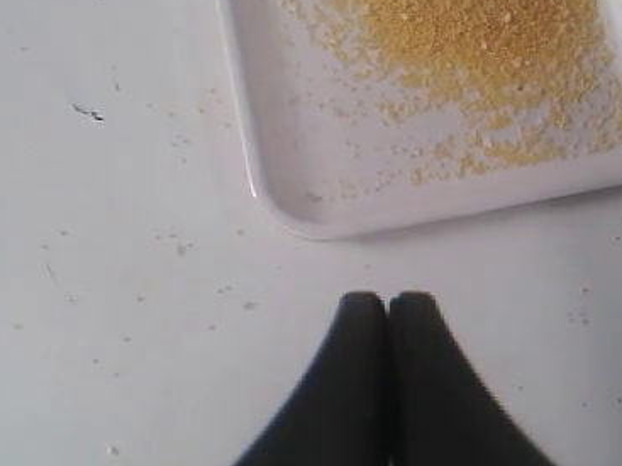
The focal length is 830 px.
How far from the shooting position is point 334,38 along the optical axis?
37.8 cm

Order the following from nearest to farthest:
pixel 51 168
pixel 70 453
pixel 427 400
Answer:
pixel 427 400, pixel 70 453, pixel 51 168

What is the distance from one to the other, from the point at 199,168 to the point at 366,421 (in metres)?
0.289

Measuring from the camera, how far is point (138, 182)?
0.364 m

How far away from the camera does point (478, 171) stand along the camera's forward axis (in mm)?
365

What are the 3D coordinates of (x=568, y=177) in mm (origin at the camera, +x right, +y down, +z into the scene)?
(114, -24, 362)

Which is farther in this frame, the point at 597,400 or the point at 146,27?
the point at 146,27

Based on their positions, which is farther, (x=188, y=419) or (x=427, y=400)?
(x=188, y=419)

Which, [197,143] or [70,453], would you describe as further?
[197,143]

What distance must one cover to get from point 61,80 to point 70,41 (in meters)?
0.019

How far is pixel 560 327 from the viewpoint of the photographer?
35.1 cm

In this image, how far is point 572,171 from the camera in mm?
364

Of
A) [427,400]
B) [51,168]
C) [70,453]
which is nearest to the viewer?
[427,400]

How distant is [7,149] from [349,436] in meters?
0.318

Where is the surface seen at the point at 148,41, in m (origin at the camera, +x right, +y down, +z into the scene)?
(-0.074, -0.087, 0.380)

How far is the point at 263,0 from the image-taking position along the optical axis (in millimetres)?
382

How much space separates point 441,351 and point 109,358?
0.881 ft

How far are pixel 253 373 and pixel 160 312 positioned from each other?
4.5cm

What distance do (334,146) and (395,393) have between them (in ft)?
0.922

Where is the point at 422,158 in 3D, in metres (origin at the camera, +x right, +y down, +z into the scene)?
(0.050, -0.033, 0.366)

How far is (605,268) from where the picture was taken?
1.168ft

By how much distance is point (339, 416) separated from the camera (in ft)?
0.282

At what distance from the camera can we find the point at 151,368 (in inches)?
13.63
